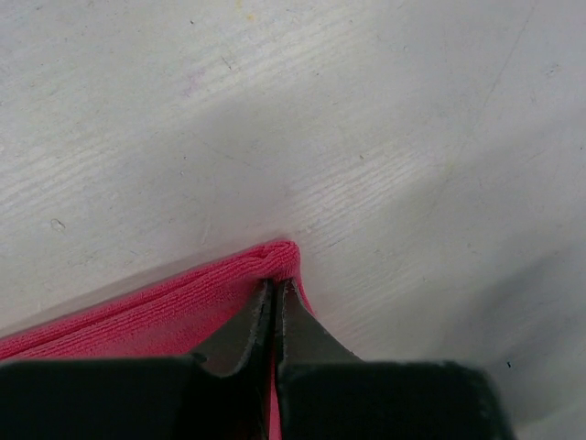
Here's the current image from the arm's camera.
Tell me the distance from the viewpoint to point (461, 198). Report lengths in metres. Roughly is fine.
0.16
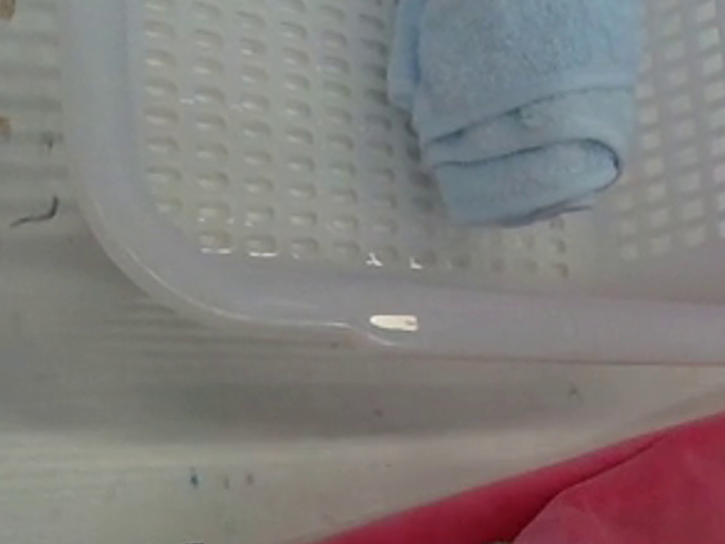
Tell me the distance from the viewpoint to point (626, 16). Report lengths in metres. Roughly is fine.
0.31
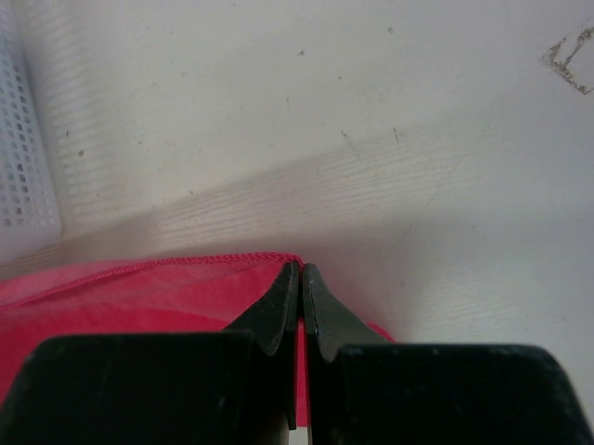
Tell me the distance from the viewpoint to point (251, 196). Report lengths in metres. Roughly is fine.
0.33
